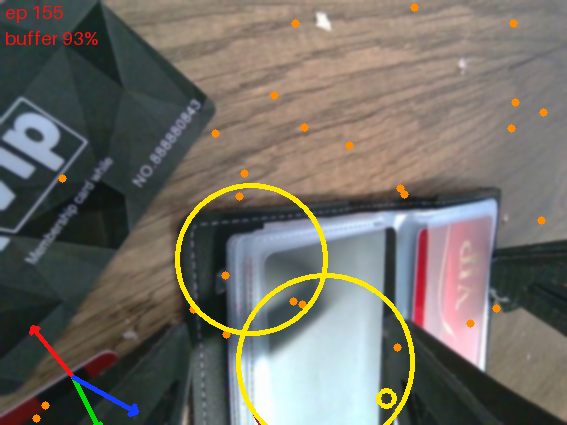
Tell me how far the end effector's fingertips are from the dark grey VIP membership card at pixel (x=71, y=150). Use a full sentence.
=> Right now, the dark grey VIP membership card at pixel (x=71, y=150) is 7 cm from the gripper tips.
